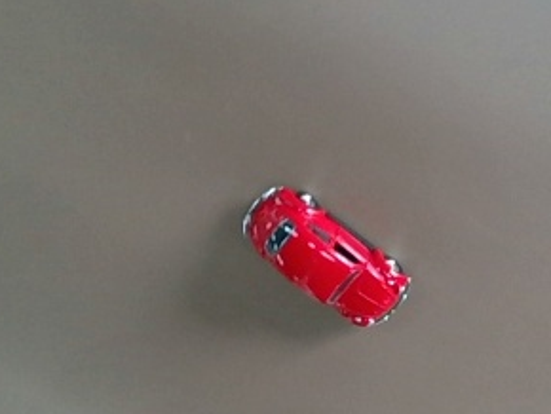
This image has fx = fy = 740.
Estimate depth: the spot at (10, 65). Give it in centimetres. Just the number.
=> 46.5
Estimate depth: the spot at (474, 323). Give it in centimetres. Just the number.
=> 47.7
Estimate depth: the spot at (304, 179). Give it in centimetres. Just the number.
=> 46.2
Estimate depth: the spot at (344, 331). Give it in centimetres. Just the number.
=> 49.4
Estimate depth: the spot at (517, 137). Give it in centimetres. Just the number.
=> 43.2
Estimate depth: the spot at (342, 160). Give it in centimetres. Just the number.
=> 45.4
